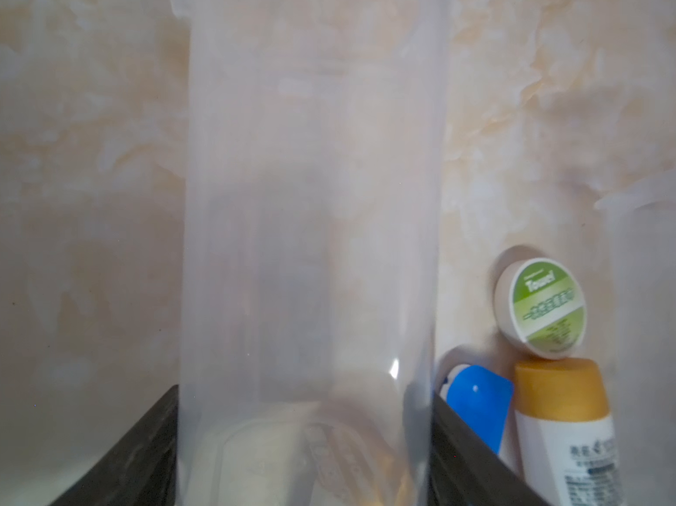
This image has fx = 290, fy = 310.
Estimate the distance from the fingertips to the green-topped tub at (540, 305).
About 130mm straight-line.
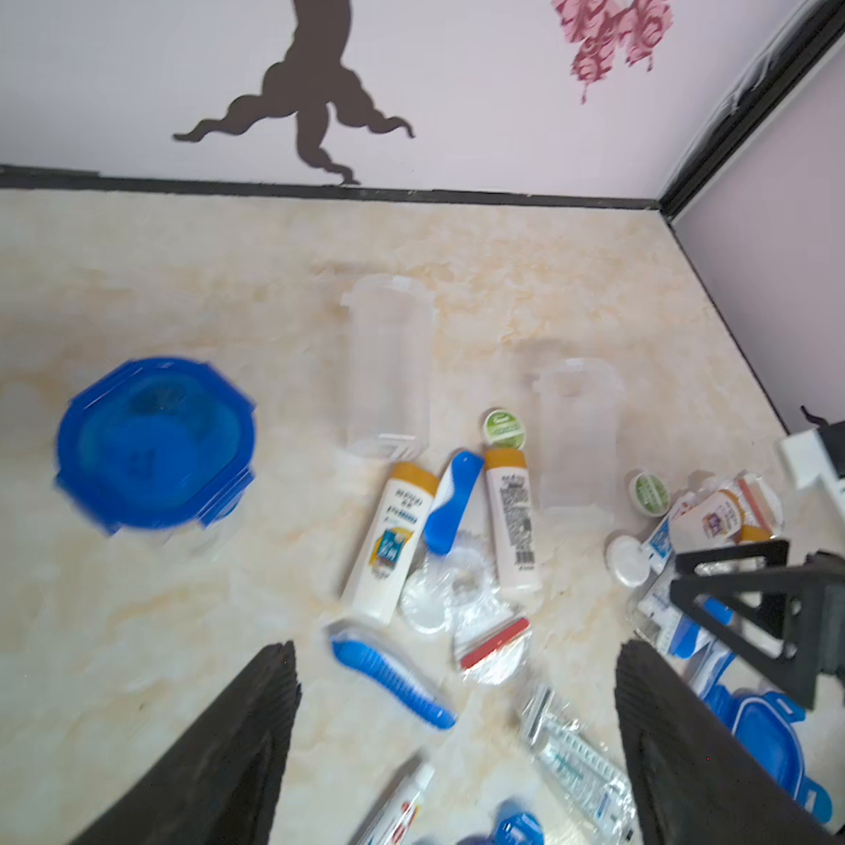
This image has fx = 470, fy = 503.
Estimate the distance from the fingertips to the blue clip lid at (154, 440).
About 204mm straight-line.
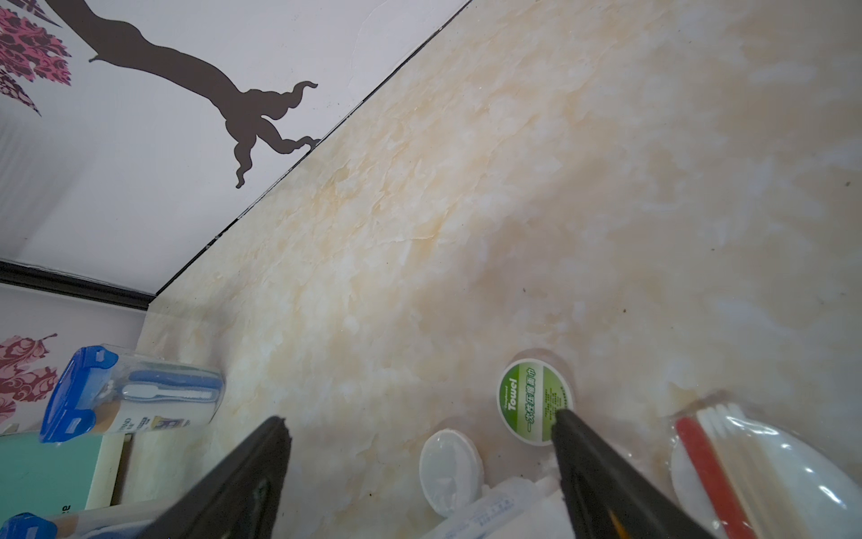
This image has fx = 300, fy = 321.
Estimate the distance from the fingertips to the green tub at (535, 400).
About 128mm straight-line.
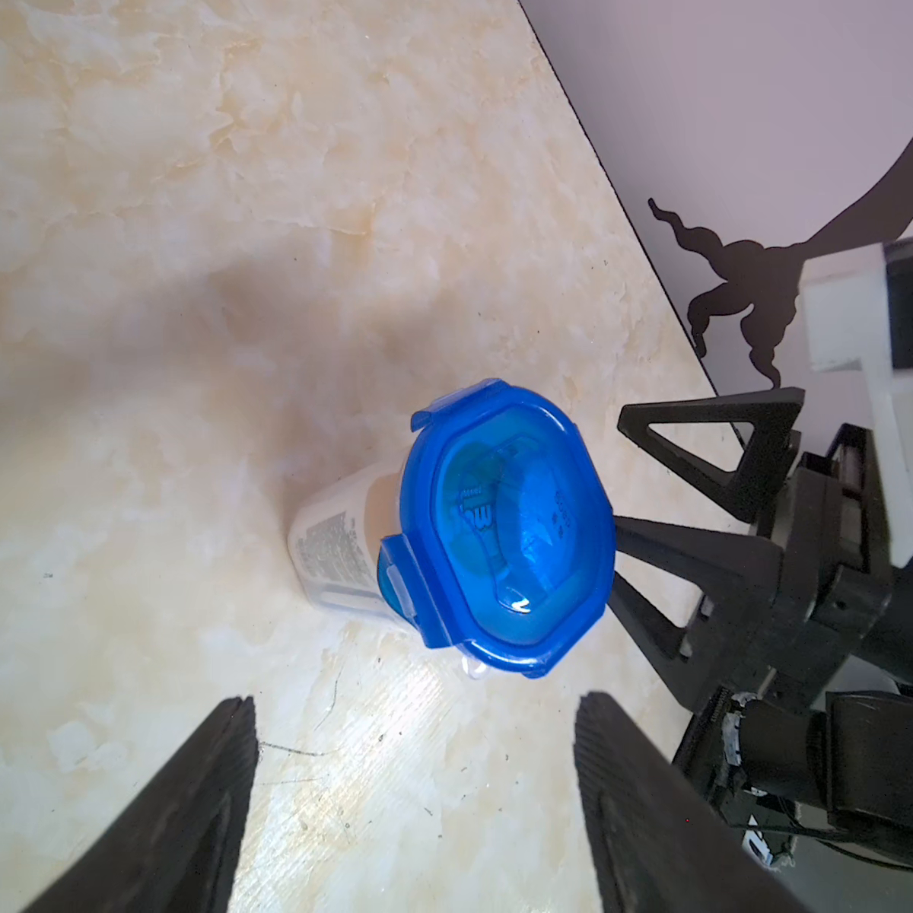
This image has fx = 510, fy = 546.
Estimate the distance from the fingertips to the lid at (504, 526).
About 79mm straight-line.
